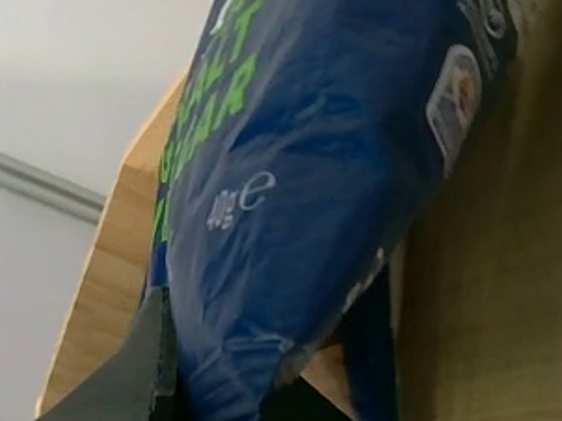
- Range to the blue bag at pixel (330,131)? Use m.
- 0.10 m.
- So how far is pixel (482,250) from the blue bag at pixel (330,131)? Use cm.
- 10 cm.
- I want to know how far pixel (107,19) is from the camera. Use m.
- 0.57 m.
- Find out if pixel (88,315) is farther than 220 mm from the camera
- Yes.
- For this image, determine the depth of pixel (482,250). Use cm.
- 19 cm.
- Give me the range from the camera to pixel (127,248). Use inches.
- 17 in.
